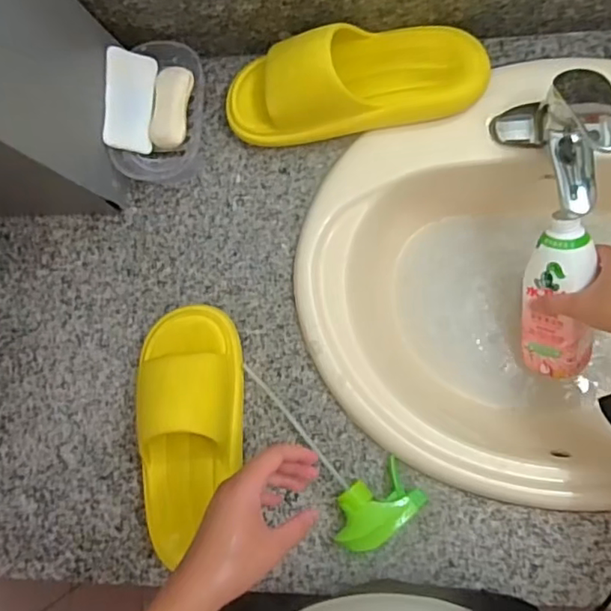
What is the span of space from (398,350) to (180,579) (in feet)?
1.183

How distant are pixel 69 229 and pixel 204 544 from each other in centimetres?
42.4

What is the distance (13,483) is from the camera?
0.638 meters

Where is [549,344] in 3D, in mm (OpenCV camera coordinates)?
(263, 42, 614)

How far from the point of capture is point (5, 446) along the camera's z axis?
25.43 inches

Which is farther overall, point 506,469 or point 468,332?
point 468,332

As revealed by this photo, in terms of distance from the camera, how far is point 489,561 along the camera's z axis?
56.3 cm

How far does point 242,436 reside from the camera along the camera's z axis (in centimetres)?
60.3

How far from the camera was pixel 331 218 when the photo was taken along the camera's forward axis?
610 millimetres

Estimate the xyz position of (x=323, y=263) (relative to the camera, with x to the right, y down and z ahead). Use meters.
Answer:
(0.019, -0.045, 0.611)

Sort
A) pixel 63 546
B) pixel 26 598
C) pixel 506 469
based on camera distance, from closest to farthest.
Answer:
pixel 506 469 < pixel 63 546 < pixel 26 598

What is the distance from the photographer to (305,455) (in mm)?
472

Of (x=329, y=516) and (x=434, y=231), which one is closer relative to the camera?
(x=329, y=516)

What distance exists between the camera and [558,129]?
550 millimetres

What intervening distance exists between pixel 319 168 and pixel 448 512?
389mm

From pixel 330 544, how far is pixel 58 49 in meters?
0.555

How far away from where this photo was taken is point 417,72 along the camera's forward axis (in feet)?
1.954

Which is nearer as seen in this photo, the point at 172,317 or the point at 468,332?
the point at 172,317

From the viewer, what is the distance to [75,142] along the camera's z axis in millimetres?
560

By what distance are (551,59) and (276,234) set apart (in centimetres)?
35.1

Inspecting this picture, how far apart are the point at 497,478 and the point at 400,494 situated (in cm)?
9.6

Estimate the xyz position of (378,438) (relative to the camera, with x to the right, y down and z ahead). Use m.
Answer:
(0.075, 0.136, 0.584)

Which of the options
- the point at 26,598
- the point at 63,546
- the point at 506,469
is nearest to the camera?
the point at 506,469
